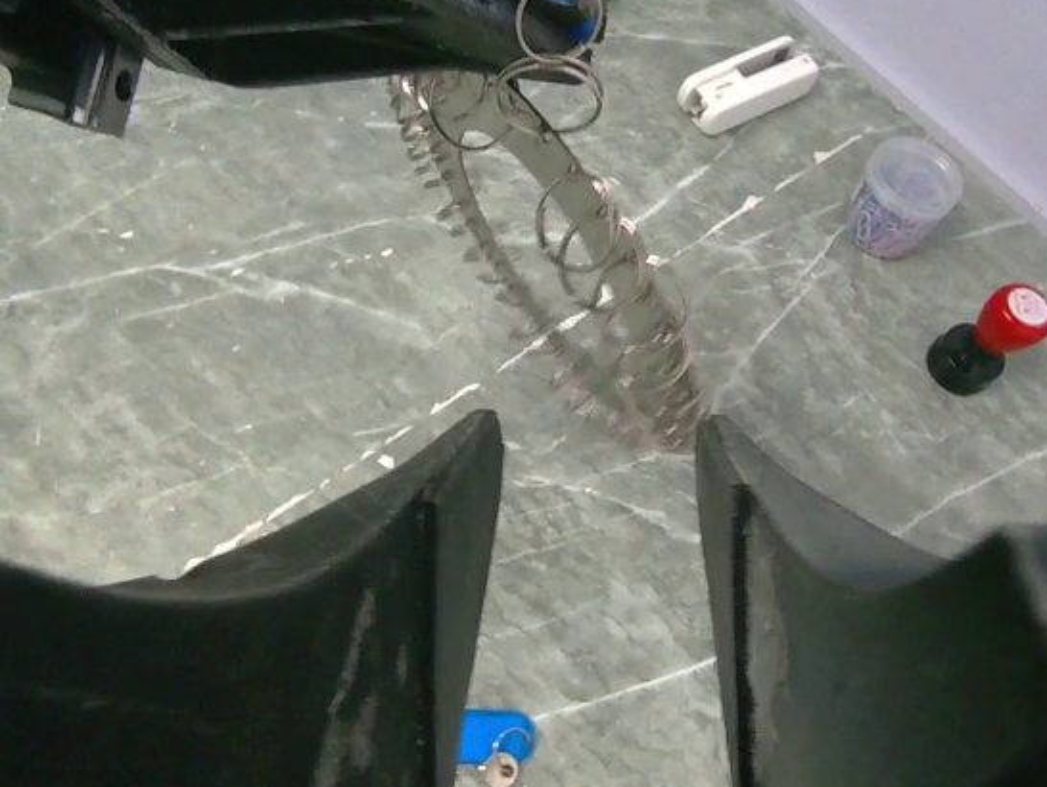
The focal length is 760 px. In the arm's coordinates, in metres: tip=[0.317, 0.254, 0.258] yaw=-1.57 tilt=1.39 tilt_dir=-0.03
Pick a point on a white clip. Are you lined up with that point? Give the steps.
White clip: at (725, 95)
Spot straight below the gripper: (548, 618)
Gap right in the picture ~ 0.101 m
Gap up in the picture ~ 0.334 m
Picture right, in the arm's axes = (cos(yaw), sin(yaw)) = (cos(-1.57), sin(-1.57)) = (0.001, -1.000)
Picture up, in the arm's axes = (-sin(yaw), cos(yaw)) = (1.000, 0.001)
Move = gap right * picture right + gap up * picture up = 0.101 * (0.001, -1.000) + 0.334 * (1.000, 0.001) = (0.334, -0.101) m
New position = tip + move = (0.317, 0.254) + (0.334, -0.101) = (0.651, 0.153) m
Distance to move = sqrt(0.334**2 + (-0.101)**2) = 0.349 m
Lined up (within 0.02 m)? 0.349 >= 0.02, so no
